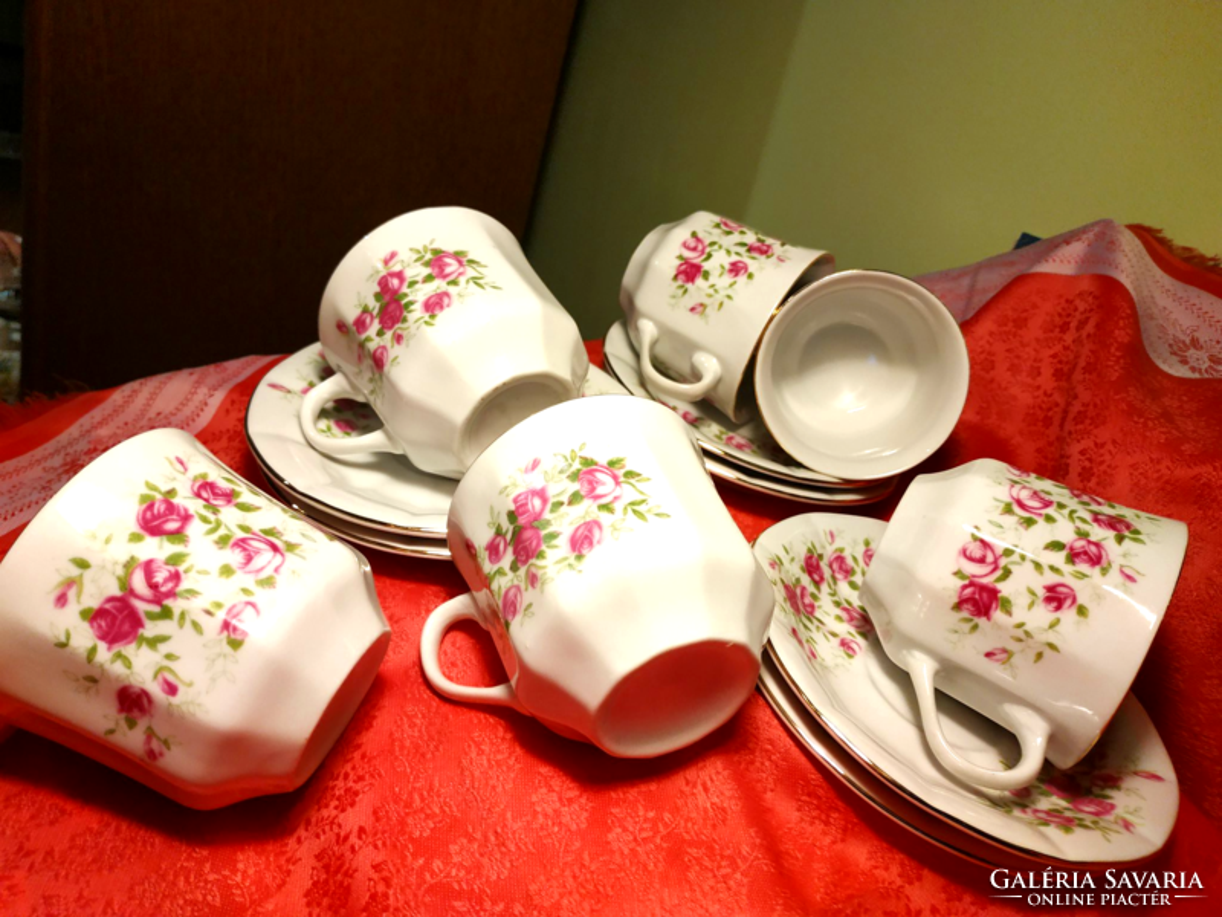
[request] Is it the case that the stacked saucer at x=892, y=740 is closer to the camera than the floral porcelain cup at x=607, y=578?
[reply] nope
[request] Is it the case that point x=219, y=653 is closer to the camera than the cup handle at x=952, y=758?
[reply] yep
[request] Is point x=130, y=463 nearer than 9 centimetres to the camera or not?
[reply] nope
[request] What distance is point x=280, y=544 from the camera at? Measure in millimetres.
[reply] 236 millimetres
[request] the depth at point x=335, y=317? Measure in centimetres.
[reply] 32.3 centimetres
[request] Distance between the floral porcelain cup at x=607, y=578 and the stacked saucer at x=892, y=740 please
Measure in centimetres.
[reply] 10.0 centimetres
